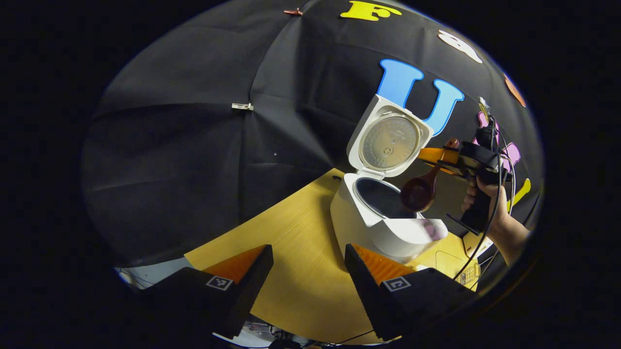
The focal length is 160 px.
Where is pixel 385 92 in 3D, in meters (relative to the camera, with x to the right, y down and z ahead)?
(0.280, -0.362, 0.439)

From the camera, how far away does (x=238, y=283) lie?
0.070 m

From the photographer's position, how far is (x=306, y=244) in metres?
0.342

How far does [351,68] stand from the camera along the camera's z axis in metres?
0.443

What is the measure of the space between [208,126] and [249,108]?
18.5cm

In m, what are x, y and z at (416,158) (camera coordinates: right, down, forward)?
(0.428, -0.094, 0.515)

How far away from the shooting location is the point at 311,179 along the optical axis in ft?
2.847

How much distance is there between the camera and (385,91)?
1.436 feet

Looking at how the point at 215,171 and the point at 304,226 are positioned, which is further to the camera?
the point at 215,171

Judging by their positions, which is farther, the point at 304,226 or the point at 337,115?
the point at 337,115

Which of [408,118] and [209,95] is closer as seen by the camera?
[408,118]

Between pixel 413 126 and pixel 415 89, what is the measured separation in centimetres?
21.2

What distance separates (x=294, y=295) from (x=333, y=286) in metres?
0.088

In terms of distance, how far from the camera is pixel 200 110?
0.397 metres

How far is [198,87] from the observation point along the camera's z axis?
34.0 cm

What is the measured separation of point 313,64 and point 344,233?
0.720 meters

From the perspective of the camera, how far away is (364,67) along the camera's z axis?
0.417m
